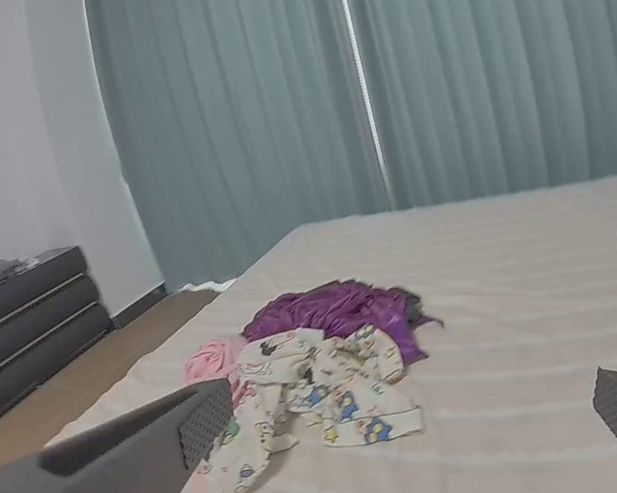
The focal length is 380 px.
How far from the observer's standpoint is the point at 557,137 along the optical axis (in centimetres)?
137.7

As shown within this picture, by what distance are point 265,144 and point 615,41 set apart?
1.747 m

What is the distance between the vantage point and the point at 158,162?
230.9 cm

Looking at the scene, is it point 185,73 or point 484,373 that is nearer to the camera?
point 484,373

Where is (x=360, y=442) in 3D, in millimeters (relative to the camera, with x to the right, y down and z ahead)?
(62, 273, 511)

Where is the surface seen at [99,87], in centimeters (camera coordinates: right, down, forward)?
(-139.7, -95.9, 228.6)

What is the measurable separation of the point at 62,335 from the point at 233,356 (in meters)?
1.849

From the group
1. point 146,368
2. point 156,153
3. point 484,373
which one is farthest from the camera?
point 156,153

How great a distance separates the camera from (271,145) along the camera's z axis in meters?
1.956

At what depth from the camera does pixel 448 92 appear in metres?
1.505

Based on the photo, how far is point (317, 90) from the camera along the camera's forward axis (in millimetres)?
1736

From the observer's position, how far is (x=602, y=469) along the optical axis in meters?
0.312

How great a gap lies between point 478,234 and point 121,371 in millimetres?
1762

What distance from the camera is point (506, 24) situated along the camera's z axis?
50.77 inches

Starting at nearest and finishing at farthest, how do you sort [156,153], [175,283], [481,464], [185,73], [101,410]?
[481,464] < [101,410] < [185,73] < [156,153] < [175,283]

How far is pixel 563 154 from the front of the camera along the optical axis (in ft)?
4.563

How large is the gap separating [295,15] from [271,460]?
1.772m

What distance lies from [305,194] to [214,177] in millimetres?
576

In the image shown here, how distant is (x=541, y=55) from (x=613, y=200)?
0.773 meters

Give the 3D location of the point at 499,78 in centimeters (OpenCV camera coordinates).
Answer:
(79.6, -71.3, 139.0)

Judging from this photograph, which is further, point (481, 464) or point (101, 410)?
point (101, 410)

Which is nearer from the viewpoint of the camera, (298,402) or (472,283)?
(298,402)

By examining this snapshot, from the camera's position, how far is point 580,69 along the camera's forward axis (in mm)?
1228
